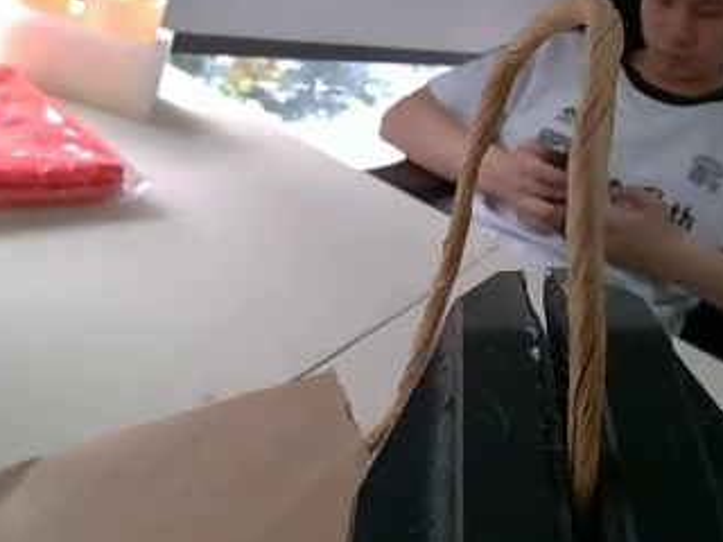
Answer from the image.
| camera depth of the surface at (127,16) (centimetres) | 67.2 |
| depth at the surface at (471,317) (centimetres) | 8.0 |
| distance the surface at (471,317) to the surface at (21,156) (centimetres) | 48.6 |
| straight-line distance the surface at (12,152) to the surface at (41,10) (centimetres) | 18.7 |
